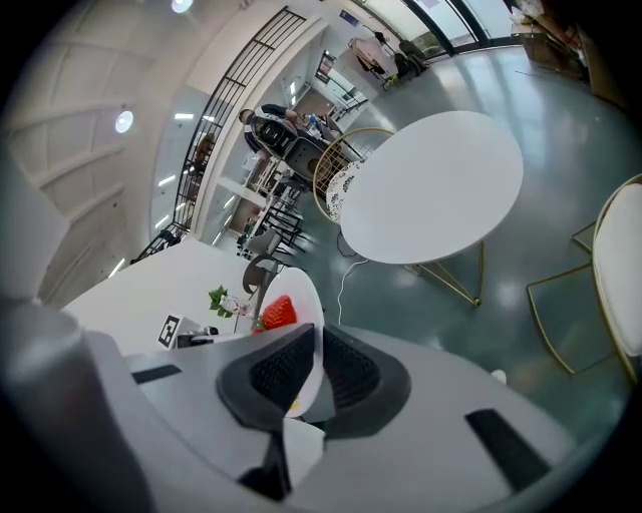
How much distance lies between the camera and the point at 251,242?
1988mm

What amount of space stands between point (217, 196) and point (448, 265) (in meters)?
5.71

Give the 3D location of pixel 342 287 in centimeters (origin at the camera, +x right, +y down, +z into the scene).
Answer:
(19.7, 30.2, 131.6)

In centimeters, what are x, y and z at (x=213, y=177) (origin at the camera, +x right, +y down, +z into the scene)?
(-322.4, -227.0, 373.0)

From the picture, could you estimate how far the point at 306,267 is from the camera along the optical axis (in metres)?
2.02

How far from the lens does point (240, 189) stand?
4102 mm

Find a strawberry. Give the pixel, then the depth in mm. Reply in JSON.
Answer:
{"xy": [281, 313], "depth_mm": 138}

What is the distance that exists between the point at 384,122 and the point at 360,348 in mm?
3303

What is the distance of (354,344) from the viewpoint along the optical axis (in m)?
0.08

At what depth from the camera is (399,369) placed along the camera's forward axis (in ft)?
0.17

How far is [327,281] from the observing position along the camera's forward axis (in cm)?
153.7

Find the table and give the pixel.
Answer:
(432, 192)

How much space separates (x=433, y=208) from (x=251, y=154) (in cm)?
493.6

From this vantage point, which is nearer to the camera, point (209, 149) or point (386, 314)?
point (386, 314)

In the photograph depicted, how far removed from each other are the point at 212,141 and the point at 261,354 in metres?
5.58

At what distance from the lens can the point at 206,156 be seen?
349.8cm

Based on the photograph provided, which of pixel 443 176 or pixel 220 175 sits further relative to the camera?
pixel 220 175

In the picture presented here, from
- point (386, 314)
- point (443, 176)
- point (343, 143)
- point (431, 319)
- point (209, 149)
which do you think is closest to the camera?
point (443, 176)

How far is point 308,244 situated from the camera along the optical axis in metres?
2.23
